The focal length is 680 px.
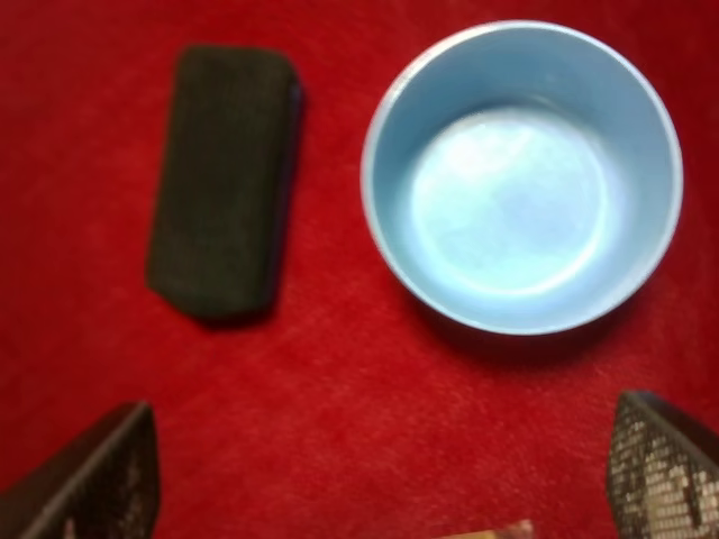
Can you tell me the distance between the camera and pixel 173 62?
319 millimetres

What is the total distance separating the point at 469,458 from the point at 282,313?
0.105 metres

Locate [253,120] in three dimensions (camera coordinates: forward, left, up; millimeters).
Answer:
(289, 46, 63)

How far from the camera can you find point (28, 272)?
327mm

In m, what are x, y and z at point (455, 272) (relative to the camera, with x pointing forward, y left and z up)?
(0.299, -0.041, -0.001)

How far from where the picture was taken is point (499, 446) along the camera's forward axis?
0.301 metres

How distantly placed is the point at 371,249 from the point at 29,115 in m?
0.175

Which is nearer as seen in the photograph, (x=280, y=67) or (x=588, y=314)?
(x=588, y=314)

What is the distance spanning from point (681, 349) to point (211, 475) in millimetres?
214

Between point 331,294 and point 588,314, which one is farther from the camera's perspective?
point 331,294

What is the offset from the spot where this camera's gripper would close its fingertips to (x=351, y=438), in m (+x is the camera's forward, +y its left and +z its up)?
(0.188, 0.007, -0.046)

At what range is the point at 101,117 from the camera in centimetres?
32.3

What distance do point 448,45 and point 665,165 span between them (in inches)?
3.53

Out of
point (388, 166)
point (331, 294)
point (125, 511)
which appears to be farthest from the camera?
point (331, 294)

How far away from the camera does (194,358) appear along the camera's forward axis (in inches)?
12.47

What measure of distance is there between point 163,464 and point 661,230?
0.771ft

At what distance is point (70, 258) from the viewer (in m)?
0.324

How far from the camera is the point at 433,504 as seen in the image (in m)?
0.304

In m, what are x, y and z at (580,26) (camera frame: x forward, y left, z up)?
(0.299, -0.094, 0.105)

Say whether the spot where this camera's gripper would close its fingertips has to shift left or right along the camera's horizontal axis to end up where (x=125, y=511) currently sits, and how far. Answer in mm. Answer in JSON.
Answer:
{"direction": "left", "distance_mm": 38}

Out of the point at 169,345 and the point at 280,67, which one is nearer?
the point at 280,67

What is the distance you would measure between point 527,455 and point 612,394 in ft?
0.147

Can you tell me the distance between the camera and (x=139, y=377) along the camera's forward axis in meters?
0.320

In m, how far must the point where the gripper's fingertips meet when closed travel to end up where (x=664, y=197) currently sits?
0.177

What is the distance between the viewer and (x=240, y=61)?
0.950ft

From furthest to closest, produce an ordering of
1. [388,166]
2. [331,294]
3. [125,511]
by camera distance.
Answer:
[331,294] → [388,166] → [125,511]

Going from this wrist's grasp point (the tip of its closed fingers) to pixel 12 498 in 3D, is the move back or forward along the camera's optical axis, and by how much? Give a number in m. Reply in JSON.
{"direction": "back", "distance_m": 0.033}
